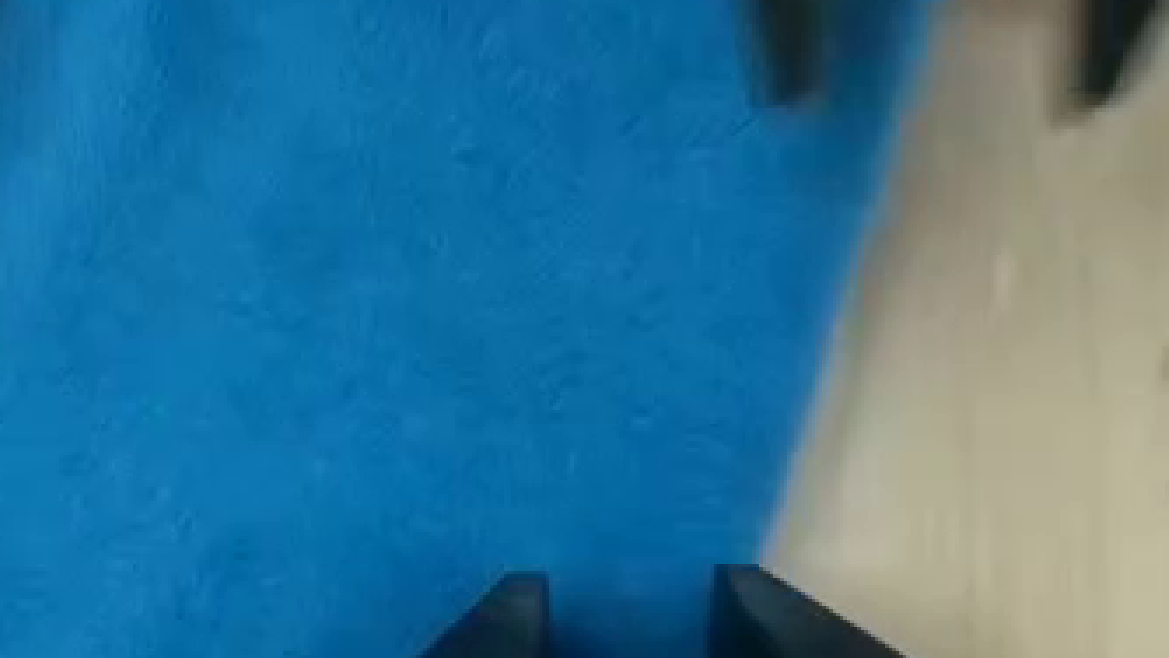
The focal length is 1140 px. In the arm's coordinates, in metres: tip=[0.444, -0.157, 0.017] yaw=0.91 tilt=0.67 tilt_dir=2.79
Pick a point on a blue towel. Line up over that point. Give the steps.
Blue towel: pixel (323, 274)
Spot straight below the gripper: (647, 638)
Error right in the picture ≈ -0.038 m
Error up in the picture ≈ 0.046 m
Picture right, in the arm's axes = (cos(yaw), sin(yaw)) = (cos(0.91), sin(0.91)) = (0.614, 0.790)
Picture up, in the arm's axes = (-sin(yaw), cos(yaw)) = (-0.790, 0.614)
Move = error right × picture right + error up × picture up = -0.038 × (0.614, 0.790) + 0.046 × (-0.790, 0.614) = (-0.060, -0.002) m
Target = tip + move = (0.444, -0.157) + (-0.060, -0.002) = (0.384, -0.159) m
Length of the move = √((-0.060)² + (-0.002)²) = 0.060 m
Lined up before moving (within 0.02 m)? 0.060 ≥ 0.02, so no
